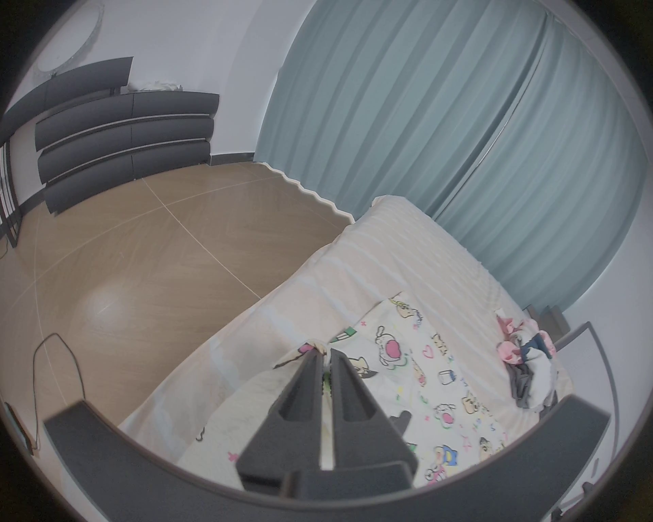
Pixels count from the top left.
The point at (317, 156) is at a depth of 1.31 m.
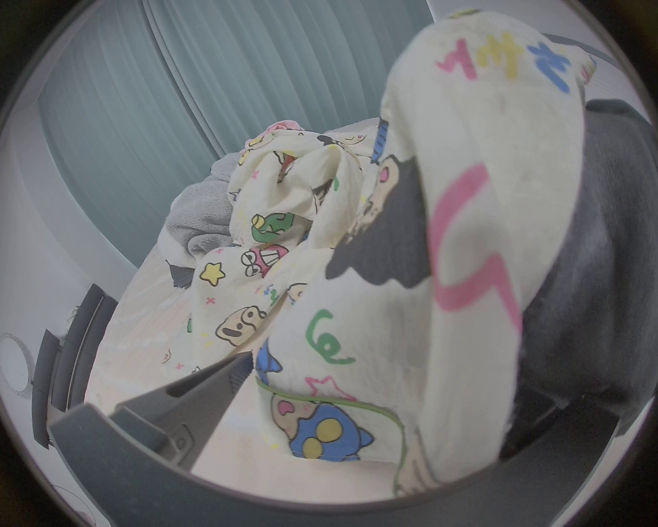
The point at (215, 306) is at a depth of 0.13 m.
